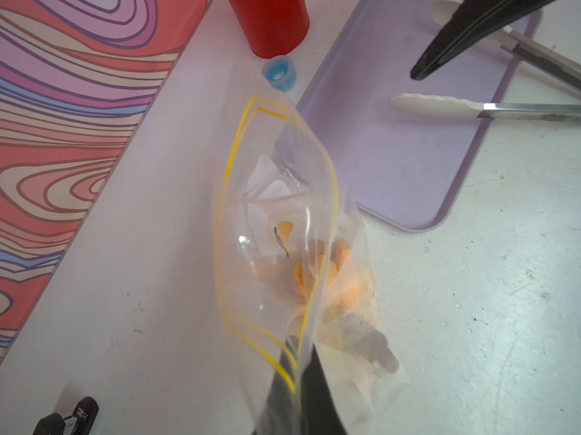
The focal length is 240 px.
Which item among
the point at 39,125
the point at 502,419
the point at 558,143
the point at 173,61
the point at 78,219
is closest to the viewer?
the point at 502,419

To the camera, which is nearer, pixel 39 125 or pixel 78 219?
pixel 39 125

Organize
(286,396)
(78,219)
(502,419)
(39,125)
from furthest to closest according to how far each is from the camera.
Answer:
(78,219) → (39,125) → (502,419) → (286,396)

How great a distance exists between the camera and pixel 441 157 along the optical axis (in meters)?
0.271

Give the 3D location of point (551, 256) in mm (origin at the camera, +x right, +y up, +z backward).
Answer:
(242, -34, -220)

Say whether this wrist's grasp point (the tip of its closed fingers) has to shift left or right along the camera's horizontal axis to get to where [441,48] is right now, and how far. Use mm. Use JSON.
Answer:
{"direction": "right", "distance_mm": 76}

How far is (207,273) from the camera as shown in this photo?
0.324m

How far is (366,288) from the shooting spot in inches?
10.04

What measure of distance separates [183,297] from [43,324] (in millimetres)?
257

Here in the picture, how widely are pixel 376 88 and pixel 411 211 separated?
0.542 ft

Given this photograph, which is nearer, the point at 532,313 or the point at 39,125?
the point at 532,313

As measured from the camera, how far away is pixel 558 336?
0.204 metres

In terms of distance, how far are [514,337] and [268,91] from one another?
393 millimetres

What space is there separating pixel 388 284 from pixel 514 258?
0.118m

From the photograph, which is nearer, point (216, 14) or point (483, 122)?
point (483, 122)

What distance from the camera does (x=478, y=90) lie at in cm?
27.8

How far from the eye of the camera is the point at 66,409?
33.4 cm

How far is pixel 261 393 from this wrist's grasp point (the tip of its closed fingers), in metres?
0.211

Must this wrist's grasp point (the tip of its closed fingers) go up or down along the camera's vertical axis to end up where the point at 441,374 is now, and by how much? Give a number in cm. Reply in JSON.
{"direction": "down", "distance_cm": 8.7}

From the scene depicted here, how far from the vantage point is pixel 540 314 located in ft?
0.695

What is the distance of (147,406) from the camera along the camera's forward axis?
0.300 metres

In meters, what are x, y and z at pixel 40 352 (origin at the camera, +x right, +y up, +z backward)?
(-0.373, -0.189, -0.376)

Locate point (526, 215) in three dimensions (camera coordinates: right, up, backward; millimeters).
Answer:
(233, 2, -234)

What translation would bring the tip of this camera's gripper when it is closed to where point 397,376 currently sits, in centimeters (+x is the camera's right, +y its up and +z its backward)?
(9.9, -9.3, -13.5)

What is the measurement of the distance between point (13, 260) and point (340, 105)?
0.541 metres

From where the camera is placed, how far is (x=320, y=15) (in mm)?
388

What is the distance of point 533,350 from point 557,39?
0.318 metres
